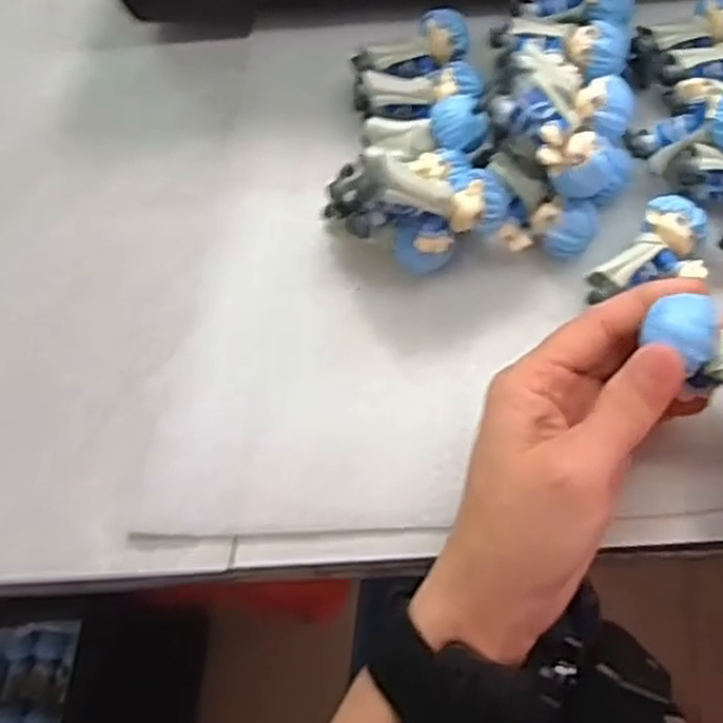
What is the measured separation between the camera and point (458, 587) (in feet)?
0.916

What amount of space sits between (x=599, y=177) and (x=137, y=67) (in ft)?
0.939

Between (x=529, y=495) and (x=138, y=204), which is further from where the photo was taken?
(x=138, y=204)

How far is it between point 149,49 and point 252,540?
0.922 ft

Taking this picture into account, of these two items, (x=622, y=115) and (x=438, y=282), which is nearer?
(x=622, y=115)

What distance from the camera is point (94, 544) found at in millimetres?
381

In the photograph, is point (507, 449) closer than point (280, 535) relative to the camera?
Yes

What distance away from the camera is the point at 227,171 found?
44.3 cm

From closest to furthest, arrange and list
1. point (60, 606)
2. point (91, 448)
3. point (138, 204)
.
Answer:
1. point (91, 448)
2. point (138, 204)
3. point (60, 606)

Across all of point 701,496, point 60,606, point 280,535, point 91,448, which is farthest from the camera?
point 60,606

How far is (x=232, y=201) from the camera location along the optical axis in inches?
17.11

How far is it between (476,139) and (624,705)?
0.229 metres

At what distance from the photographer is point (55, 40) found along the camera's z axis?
1.681 ft

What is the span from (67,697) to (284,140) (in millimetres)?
674

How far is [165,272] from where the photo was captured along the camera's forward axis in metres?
0.430

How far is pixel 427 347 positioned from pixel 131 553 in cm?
13.6

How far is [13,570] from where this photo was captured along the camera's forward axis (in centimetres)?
38.7

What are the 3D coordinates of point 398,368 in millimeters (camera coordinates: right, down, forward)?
(18, 1, 365)

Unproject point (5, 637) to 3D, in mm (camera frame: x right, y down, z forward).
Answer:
(-333, 257, 1021)

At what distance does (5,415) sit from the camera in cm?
41.7

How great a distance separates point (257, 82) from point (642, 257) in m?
0.237

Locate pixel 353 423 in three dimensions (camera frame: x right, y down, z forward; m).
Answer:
(0.000, 0.022, 0.364)

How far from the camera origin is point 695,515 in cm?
30.8
